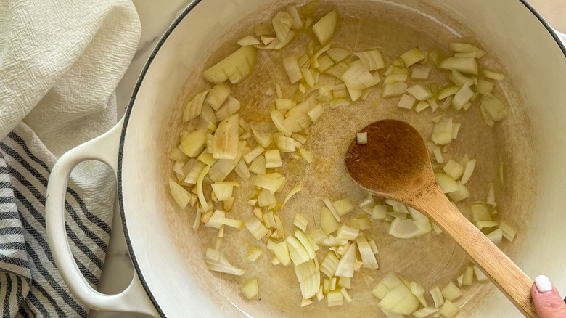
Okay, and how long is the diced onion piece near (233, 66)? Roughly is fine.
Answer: 35 millimeters.
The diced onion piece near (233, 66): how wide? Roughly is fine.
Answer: 17 millimeters.
